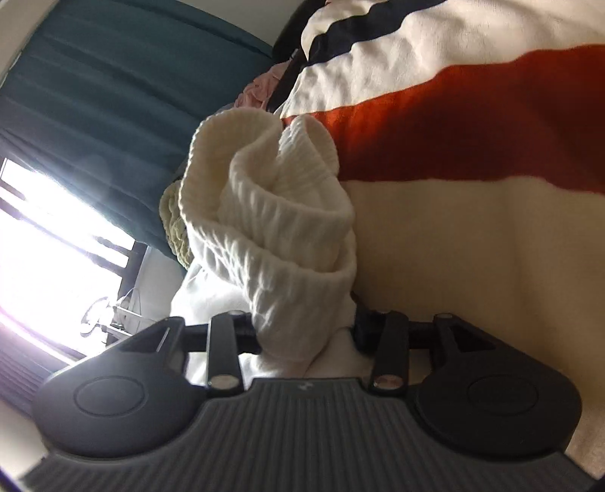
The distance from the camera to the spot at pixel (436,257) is 122 millimeters.
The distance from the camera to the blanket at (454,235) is 117 millimeters.
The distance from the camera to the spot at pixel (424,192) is 146 millimeters.
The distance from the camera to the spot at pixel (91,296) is 1451 millimeters.
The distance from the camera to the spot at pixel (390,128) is 199 millimeters.
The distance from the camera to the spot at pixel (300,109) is 387 millimeters.
